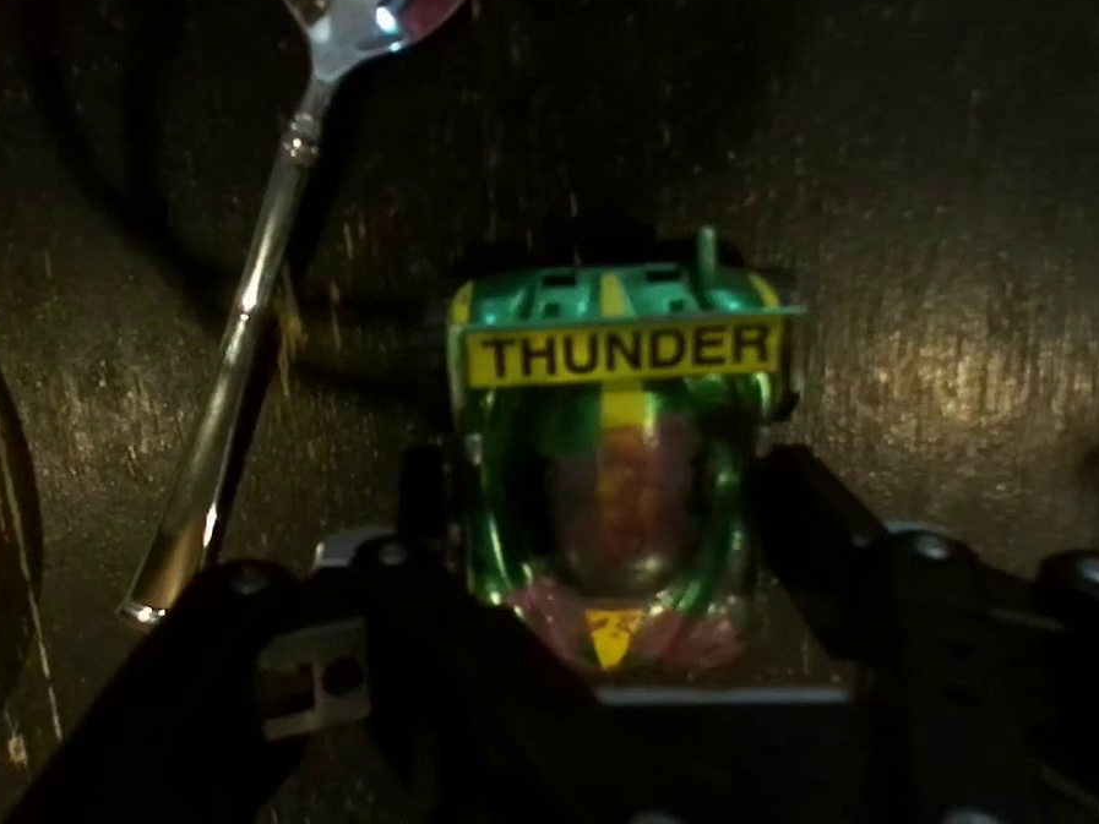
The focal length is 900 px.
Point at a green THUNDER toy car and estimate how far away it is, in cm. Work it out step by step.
Pixel: (620, 456)
Edge pixels: (459, 458), (755, 449)
Apparent size = sqrt((755 - 459)^2 + (458 - 449)^2) = 296 px
Real size ≈ 4.7 cm
Depth = focal length * real size / apparent size = 900 * 4.7 / 296 = 14.3 cm
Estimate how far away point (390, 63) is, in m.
0.167
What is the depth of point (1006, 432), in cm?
17.6
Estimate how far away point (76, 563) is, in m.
0.199
